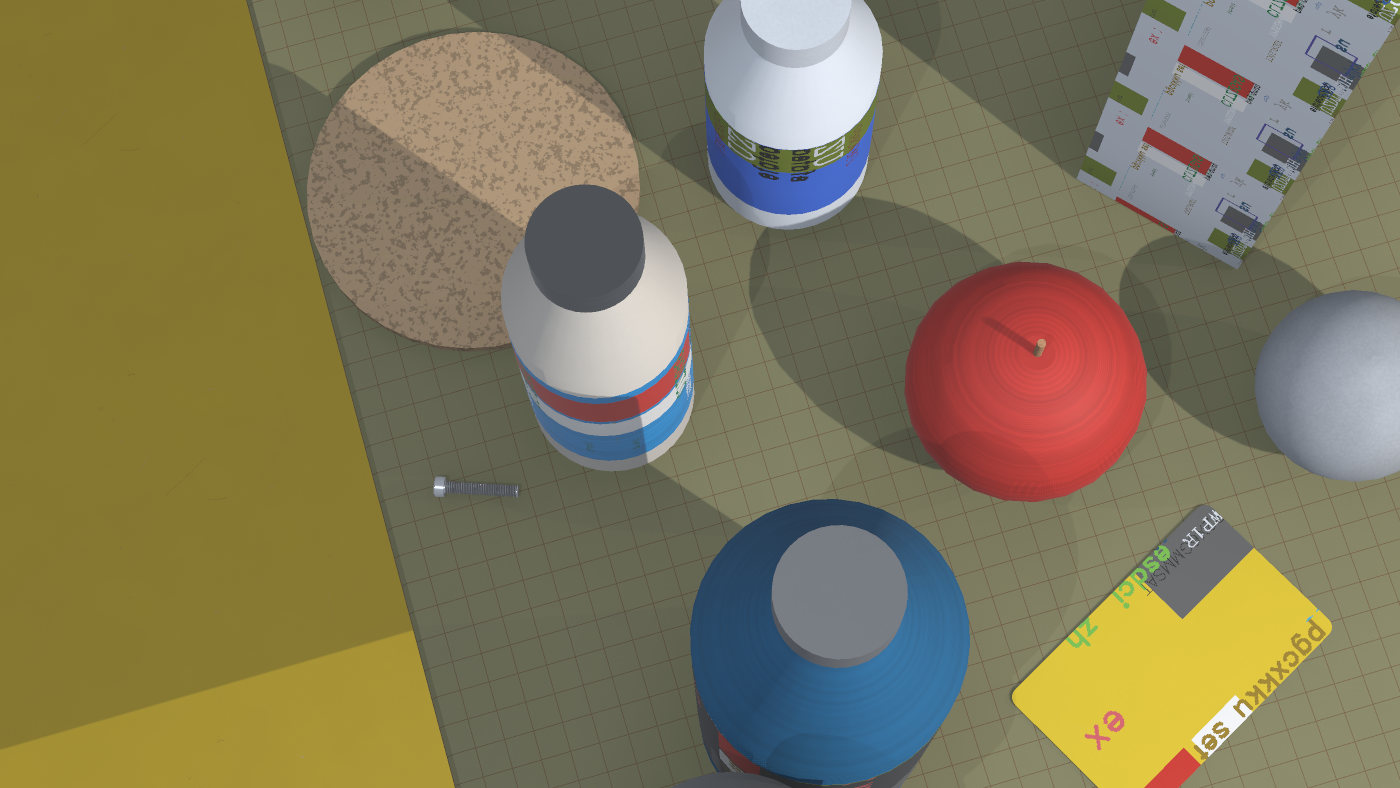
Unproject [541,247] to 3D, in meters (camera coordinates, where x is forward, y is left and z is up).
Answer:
(0.636, 0.040, 0.037)

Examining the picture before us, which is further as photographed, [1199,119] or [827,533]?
[1199,119]

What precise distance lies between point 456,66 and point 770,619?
28.9 cm

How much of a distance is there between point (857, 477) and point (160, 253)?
2.672 ft

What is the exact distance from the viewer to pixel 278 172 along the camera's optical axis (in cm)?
150.7

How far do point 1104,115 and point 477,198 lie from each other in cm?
19.7

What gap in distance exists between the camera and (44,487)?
1.462 metres

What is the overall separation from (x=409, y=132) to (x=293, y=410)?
69.0 cm

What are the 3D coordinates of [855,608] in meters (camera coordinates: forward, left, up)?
(0.558, -0.034, -0.047)

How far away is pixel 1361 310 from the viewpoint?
0.734 meters

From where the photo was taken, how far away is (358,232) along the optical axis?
794 mm

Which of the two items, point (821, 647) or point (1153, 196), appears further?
point (1153, 196)

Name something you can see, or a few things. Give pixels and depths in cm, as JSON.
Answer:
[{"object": "bottle", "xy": [827, 647], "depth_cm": 55.6}]

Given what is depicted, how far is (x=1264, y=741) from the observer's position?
75.5 centimetres

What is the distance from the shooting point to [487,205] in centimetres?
79.6

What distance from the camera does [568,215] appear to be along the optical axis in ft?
2.094

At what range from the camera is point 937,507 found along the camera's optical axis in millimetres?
774

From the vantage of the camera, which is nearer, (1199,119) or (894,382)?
(1199,119)
